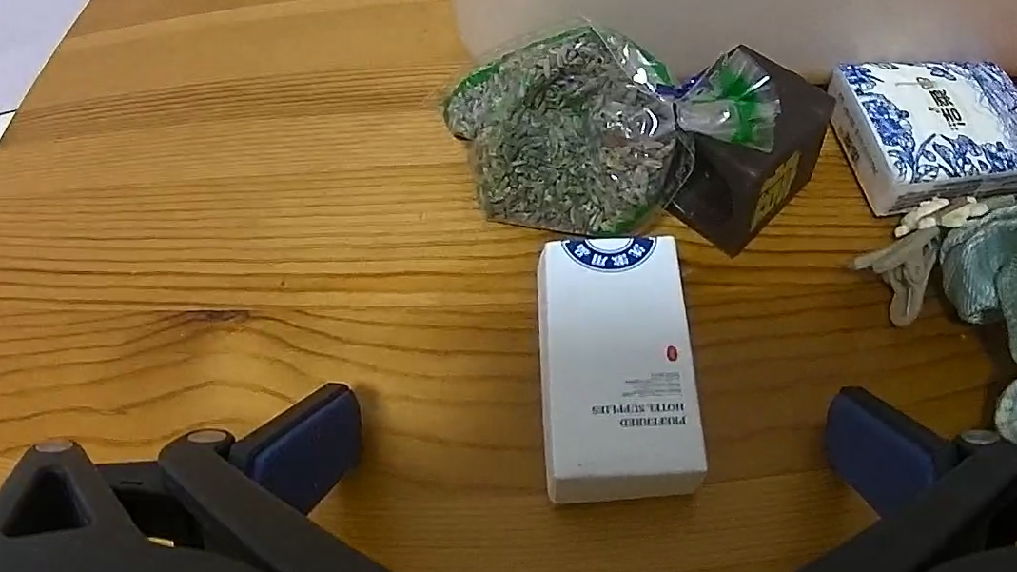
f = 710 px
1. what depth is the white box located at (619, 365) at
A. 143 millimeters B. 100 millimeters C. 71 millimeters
A.
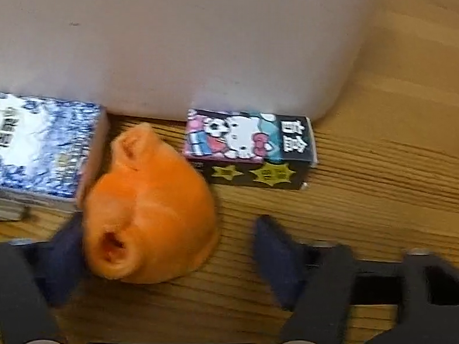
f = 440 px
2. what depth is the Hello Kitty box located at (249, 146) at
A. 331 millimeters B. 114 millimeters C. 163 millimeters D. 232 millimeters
C.
